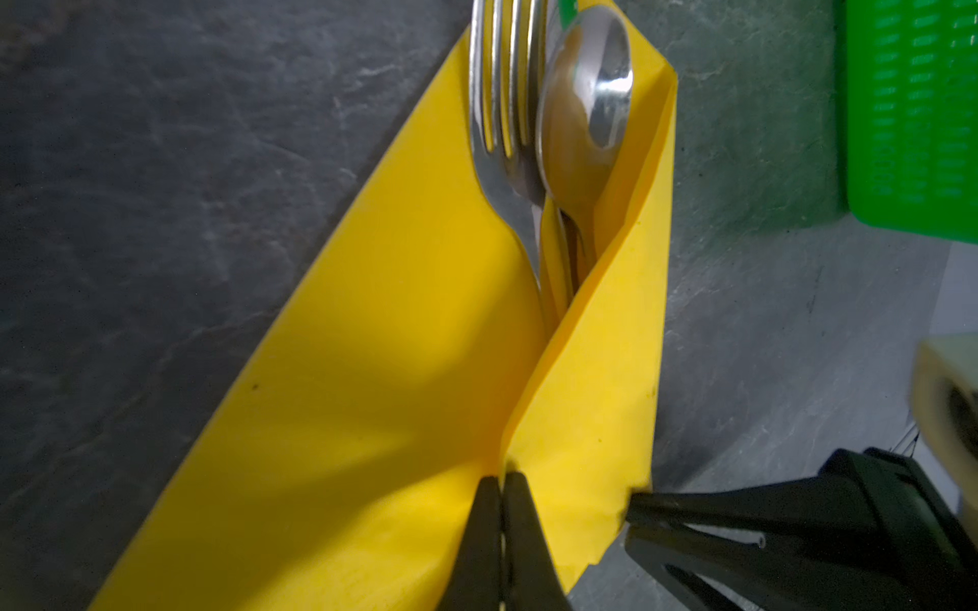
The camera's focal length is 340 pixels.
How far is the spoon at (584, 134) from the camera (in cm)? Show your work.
Physical size ≈ 2.4 cm
Opposite edges: (537, 124), (621, 143)
Size in the image = √((621 − 537)² + (143 − 124)²) = 86 px
Depth = focal length × physical size ÷ size in the image = 340 × 2.4 ÷ 86 = 9.5 cm
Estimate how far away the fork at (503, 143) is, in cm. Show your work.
Physical size ≈ 1.8 cm
Opposite edges: (470, 143), (533, 143)
Size in the image = 533 − 470 = 63 px
Depth = focal length × physical size ÷ size in the image = 340 × 1.8 ÷ 63 = 9.7 cm
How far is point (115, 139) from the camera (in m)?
0.061
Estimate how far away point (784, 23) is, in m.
0.152
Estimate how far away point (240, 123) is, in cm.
6.9
